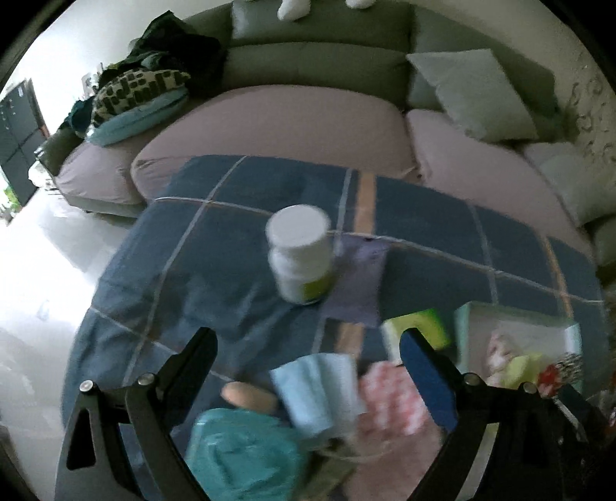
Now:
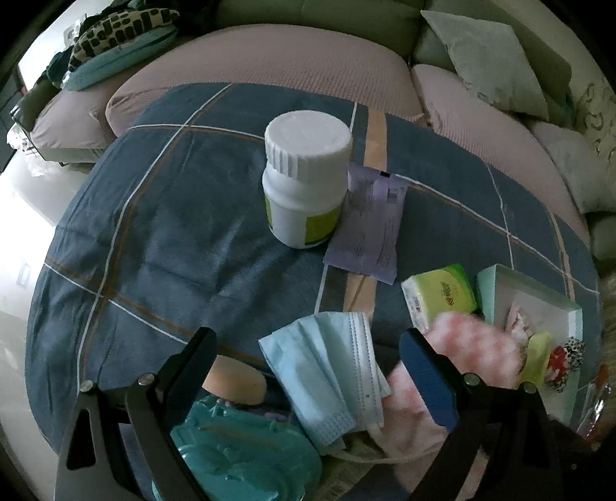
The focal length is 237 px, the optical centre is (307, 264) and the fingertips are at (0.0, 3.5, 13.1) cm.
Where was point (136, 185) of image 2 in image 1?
[171, 253]
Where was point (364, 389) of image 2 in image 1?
[345, 406]
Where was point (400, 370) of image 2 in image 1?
[374, 393]
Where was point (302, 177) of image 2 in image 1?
[297, 258]
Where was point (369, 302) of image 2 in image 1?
[356, 343]
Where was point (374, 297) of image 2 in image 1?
[360, 338]
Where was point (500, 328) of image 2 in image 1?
[478, 355]
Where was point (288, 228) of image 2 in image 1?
[291, 291]
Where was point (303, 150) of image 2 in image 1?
[293, 242]
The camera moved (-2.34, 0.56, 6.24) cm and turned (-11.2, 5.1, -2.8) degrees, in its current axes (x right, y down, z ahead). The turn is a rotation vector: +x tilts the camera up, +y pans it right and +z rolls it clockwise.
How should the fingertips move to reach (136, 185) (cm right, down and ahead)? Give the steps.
Same point in image 1: (171, 253)
Lens distortion: too large to triangulate
Depth ≈ 18.7 cm
Right of the camera ≈ -17.6 cm
Down from the camera ≈ -8.2 cm
From the fingertips = (right, down, depth) - fingertips = (-17.6, -8.2, 18.7) - (0.0, 3.5, 13.1) = (-17.6, -11.7, 5.6) cm
If I closed now, would that point be between the fingertips? no
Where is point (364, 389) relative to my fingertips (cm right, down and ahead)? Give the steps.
Same point in image 1: (345, 406)
Lens distortion: large, but it has little effect on this depth
Without the rotation = (345, 406) rotated by (11.2, -5.1, 2.8) degrees = (316, 349)
Shift in x = 316 - 364 = -48 px
Pixels from centre = 316 - 307 = 9 px
Depth = (focal length × move right - pixels from centre × move ahead) / shift = (237 × (-2.34) - 9 × 6.24) / (-48) = (-554.58 - 56.16) / (-48) = -610.74 / (-48) = 12.7 cm
Right of the camera ≈ 3.5 cm
Down from the camera ≈ 7.6 cm
From the fingertips = (right, down, depth) - fingertips = (3.5, 7.6, 12.7) - (0.0, 3.5, 13.1) = (3.5, 4.1, -0.4) cm
If I closed now, would that point be between the fingertips? no
